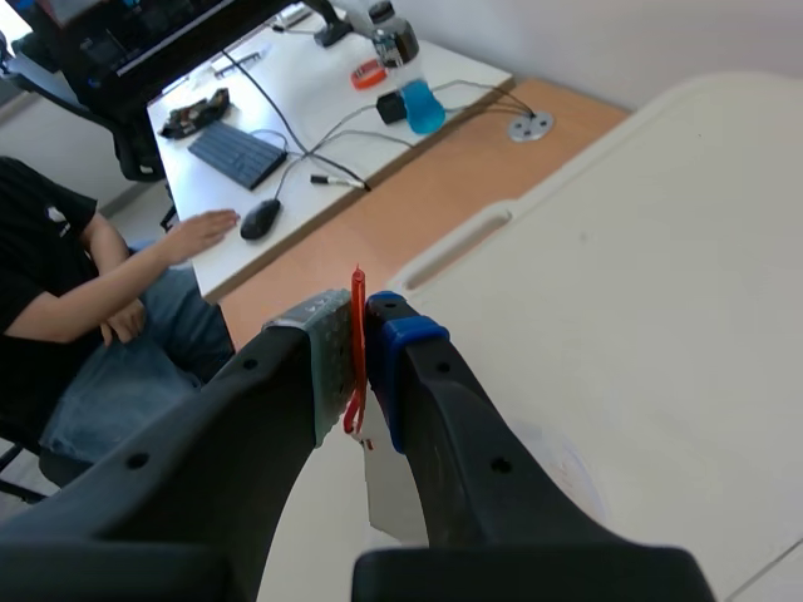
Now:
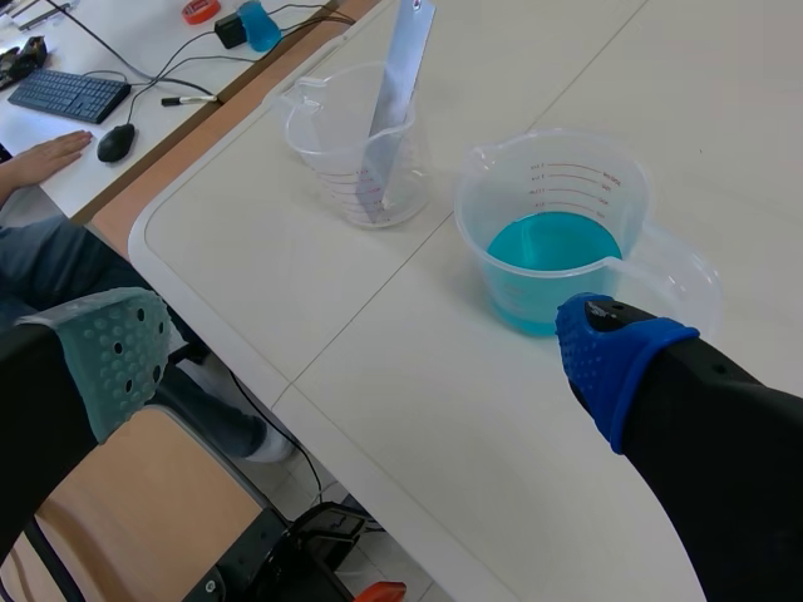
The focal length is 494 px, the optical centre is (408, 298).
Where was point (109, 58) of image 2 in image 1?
[276, 119]
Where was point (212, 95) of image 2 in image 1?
[360, 181]
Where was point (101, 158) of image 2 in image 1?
[242, 234]
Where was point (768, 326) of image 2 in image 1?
out of view
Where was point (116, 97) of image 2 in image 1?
[272, 164]
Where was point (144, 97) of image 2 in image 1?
[297, 169]
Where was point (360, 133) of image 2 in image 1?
hidden
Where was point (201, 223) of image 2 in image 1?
hidden
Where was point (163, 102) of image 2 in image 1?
[312, 179]
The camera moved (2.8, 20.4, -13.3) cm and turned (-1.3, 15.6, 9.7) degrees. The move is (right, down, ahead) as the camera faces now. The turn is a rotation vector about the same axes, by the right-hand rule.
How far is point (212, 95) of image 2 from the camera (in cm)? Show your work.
Match in image 1: (360, 181)
Lens distortion: small
With the camera's turn undone = (360, 181) rotated by (1.3, -15.6, -9.7) degrees = (195, 183)
Disparity in y = 183 - 95 = 88 px
Pixels from centre = 183 - 298 = -115 px
Depth = (focal length × move down - pixels from centre × move ahead) / disparity = (494 × 20.4 - (-115) × (-13.3)) / 88 = (10077.6 - 1529.5) / 88 = 8548.1 / 88 = 97.1 cm
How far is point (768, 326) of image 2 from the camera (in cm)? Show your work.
Match in image 1: out of view, so can't triangulate
Depth ≈ 27.0 cm
